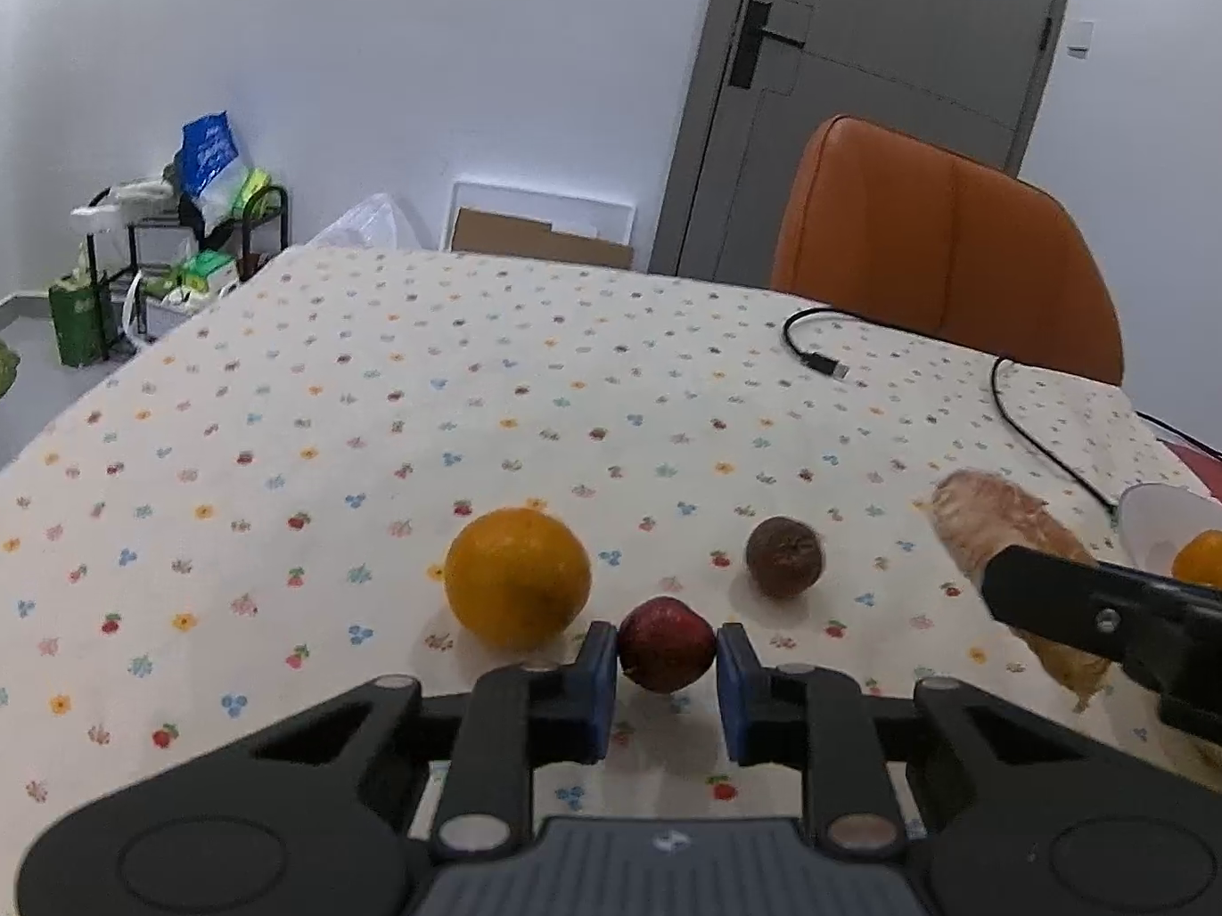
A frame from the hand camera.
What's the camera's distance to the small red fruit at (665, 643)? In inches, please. Approximately 5.8 in.
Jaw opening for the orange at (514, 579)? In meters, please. Something like 0.037 m.
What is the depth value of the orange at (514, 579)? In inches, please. Its depth is about 6.3 in.
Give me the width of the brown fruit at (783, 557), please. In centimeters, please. roughly 2.7 cm
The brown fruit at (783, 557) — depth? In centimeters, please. The brown fruit at (783, 557) sits about 20.8 cm away.
